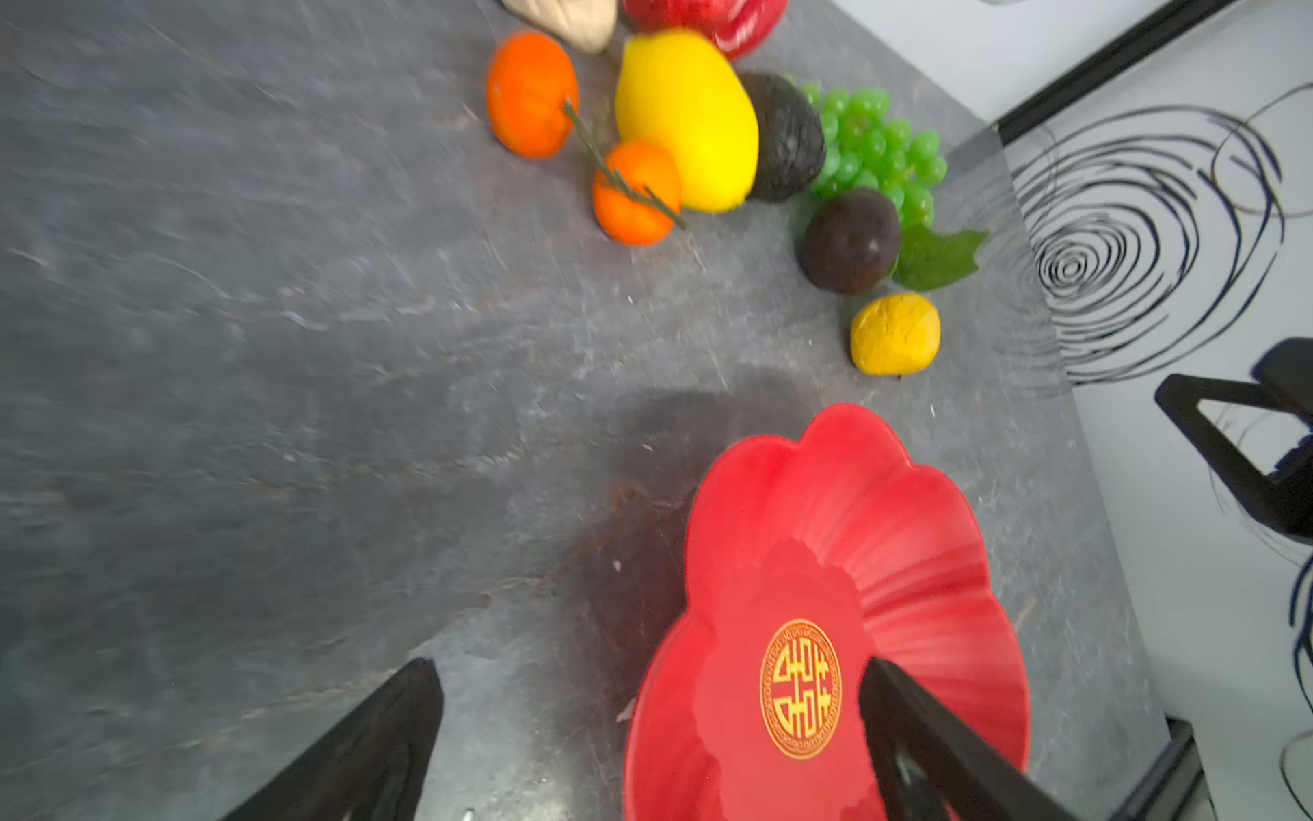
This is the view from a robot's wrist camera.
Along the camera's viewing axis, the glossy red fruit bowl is 269 millimetres out.
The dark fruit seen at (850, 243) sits 285 millimetres from the camera.
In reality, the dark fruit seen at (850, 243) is 57 millimetres wide.
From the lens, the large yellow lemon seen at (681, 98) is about 214 millimetres away.
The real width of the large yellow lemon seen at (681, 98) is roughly 52 millimetres.
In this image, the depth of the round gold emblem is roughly 239 millimetres.
